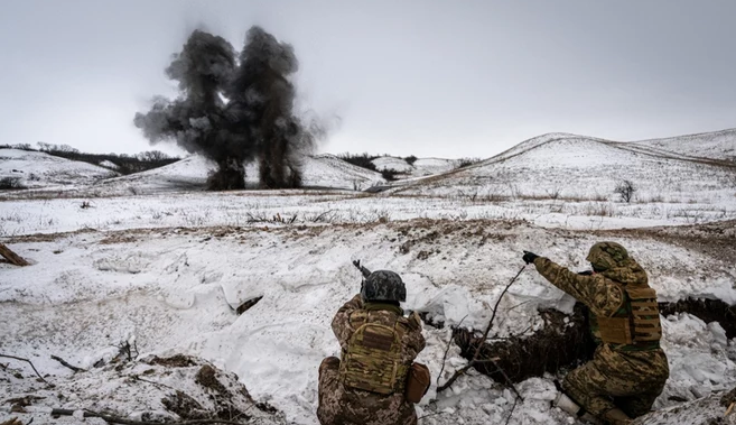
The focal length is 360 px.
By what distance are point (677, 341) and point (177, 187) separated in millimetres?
36207

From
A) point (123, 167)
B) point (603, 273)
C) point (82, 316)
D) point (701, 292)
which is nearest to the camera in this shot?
point (603, 273)

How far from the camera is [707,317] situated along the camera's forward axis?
452cm

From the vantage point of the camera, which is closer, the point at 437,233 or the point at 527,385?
the point at 527,385

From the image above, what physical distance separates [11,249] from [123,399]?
6.97m

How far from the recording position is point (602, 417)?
332 cm

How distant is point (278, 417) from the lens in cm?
344

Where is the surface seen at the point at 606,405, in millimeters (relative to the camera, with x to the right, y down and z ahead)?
(2173, 1756, 3291)

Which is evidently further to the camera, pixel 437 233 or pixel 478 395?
pixel 437 233

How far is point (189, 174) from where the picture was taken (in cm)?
4292

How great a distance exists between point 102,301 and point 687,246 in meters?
9.45

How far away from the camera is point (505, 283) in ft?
14.9

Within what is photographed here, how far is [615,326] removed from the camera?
3.32 metres

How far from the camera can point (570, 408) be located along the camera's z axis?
3.50 m

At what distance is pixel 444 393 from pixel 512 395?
715 millimetres

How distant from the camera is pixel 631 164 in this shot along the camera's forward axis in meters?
34.3

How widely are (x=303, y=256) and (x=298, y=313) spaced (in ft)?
4.54

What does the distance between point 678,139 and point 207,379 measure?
75784mm

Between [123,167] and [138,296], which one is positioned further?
[123,167]

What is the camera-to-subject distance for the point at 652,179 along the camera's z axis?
27.1 metres

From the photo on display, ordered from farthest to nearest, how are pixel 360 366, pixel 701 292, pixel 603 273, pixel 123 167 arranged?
pixel 123 167, pixel 701 292, pixel 603 273, pixel 360 366

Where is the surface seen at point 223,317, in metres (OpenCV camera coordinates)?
(-2.22, 1.62, 5.55)

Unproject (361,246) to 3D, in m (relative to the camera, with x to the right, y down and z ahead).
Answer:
(-0.12, 0.57, 6.10)
